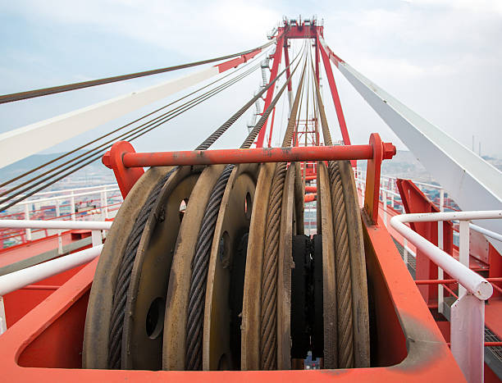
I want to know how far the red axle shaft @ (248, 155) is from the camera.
4.6 feet
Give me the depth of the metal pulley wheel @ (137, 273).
4.1 feet
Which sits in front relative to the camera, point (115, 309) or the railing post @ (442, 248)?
point (115, 309)
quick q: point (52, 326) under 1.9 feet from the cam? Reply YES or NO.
NO
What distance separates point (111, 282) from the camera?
4.3 feet
